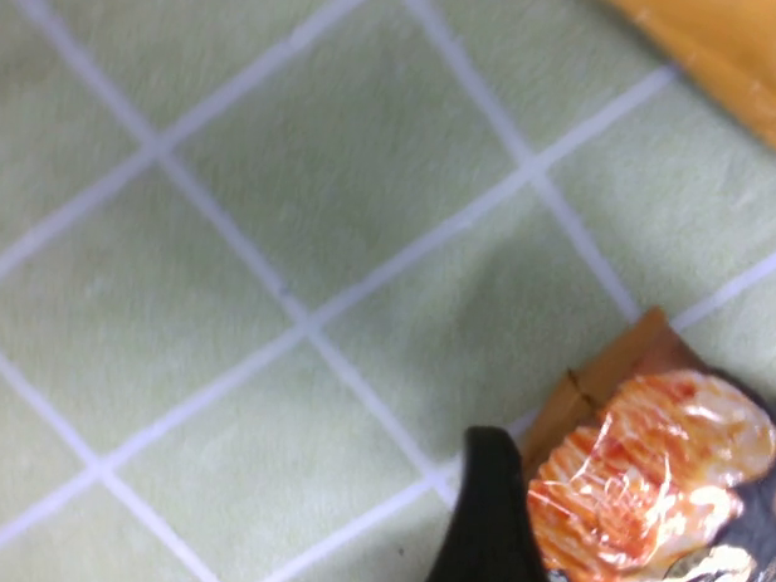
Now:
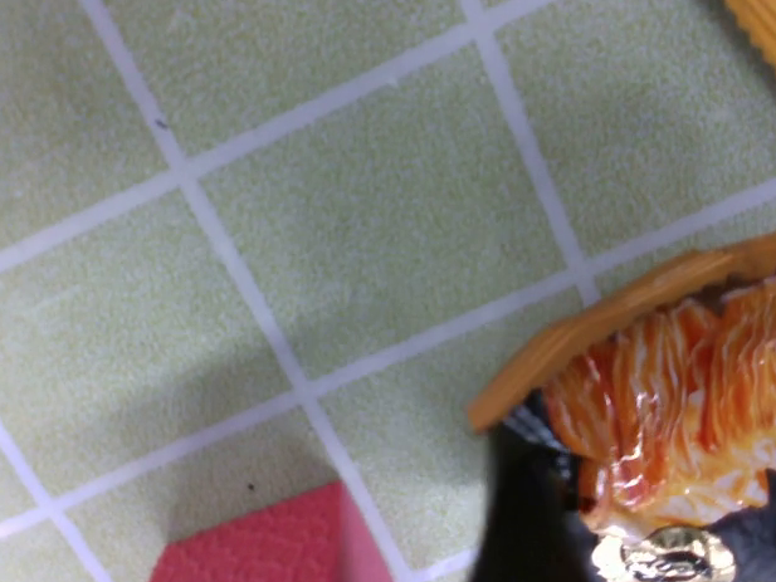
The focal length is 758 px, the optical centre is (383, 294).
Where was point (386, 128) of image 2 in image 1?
[468, 260]
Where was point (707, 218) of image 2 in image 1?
[746, 281]
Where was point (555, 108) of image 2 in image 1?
[606, 219]
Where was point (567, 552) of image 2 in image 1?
on the gripper
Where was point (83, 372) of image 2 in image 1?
[250, 494]
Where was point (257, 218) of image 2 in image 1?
[372, 348]
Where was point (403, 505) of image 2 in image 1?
hidden
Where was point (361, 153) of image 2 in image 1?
[450, 283]
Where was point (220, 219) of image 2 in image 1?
[342, 355]
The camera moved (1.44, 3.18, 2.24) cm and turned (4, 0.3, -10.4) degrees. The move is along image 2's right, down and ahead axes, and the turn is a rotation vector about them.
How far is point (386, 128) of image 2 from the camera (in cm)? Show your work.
Same point in image 1: (468, 260)
Lens distortion: small
With the camera's turn undone = (468, 260) rotated by (-4, -0.3, 10.4) degrees = (464, 328)
Parallax in y = 328 - 128 = 200 px
Pixels from centre = 328 - 294 = 34 px
Depth = (focal length × move down - pixels from centre × move ahead) / parallax = (758 × 3.18 - 34 × 2.24) / 200 = (2410.44 - 76.16) / 200 = 2334.28 / 200 = 11.7 cm
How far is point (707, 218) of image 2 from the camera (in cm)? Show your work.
Same point in image 1: (746, 281)
Lens distortion: small
With the camera's turn undone = (746, 281) rotated by (-4, -0.3, 10.4) degrees = (734, 399)
Parallax in y = 399 - 218 = 181 px
Pixels from centre = 399 - 294 = 105 px
Depth = (focal length × move down - pixels from centre × move ahead) / parallax = (758 × 3.18 - 105 × 2.24) / 181 = (2410.44 - 235.2) / 181 = 2175.24 / 181 = 12.0 cm
